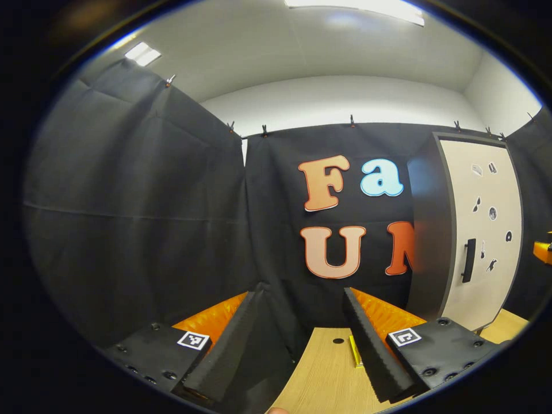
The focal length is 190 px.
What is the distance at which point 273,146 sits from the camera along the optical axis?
3.713 feet

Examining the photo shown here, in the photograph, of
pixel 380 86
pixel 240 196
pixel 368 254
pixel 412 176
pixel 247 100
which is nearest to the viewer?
pixel 412 176

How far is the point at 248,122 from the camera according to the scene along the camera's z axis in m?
1.73

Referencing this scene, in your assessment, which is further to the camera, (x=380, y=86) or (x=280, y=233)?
(x=380, y=86)

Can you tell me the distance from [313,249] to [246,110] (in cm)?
176.5

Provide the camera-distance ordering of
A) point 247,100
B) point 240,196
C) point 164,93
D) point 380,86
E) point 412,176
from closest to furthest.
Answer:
point 164,93 < point 412,176 < point 240,196 < point 380,86 < point 247,100

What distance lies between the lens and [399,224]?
2.541ft

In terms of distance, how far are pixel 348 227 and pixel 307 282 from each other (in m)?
0.42

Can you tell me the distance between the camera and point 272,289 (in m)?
0.99

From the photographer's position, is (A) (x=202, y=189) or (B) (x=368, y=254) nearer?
(A) (x=202, y=189)

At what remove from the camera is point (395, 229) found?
30.73 inches

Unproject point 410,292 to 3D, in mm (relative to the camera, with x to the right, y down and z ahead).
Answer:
(618, 461, 606)

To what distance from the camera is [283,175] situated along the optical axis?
107.0 cm

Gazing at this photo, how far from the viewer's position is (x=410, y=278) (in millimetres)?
707

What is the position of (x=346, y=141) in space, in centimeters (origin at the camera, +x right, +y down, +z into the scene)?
(41.2, -44.8, 98.0)

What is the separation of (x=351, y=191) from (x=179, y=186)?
2.701ft

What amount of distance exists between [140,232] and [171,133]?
0.41 m

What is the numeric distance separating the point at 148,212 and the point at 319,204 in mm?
809

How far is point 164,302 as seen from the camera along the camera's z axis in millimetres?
444

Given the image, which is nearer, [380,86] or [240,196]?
[240,196]

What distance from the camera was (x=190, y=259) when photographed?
0.62 meters

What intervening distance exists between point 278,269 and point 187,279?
57.9cm

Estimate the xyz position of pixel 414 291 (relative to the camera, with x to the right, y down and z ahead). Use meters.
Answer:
(0.598, 0.426, 0.557)
